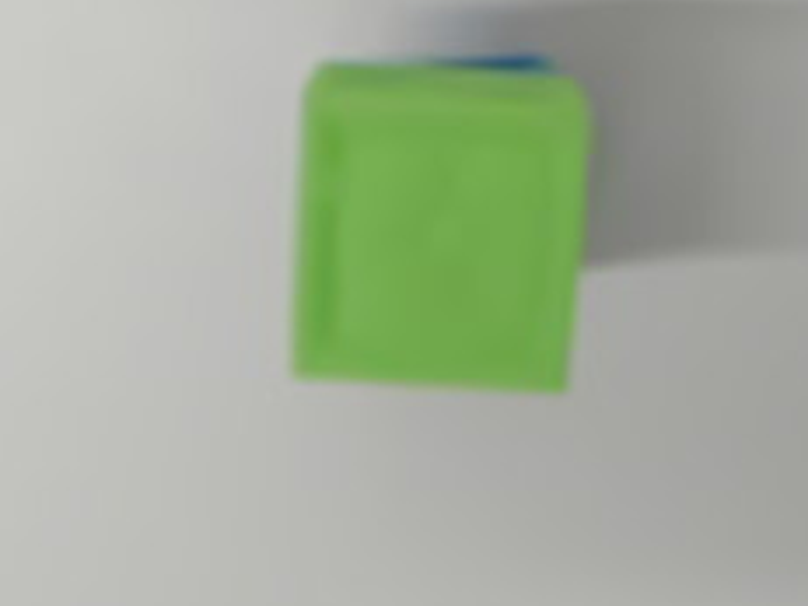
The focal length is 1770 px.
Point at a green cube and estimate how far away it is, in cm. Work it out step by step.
Location: (442, 246)
Edge pixels: (303, 218), (583, 233)
Size in pixels = √((583 - 303)² + (233 - 218)²) = 280 px
Real size ≈ 5.2 cm
Distance = focal length × real size / size in pixels = 1770 × 5.2 / 280 = 32.9 cm
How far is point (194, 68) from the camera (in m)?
0.429
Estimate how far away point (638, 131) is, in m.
0.430
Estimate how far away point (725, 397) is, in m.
0.449
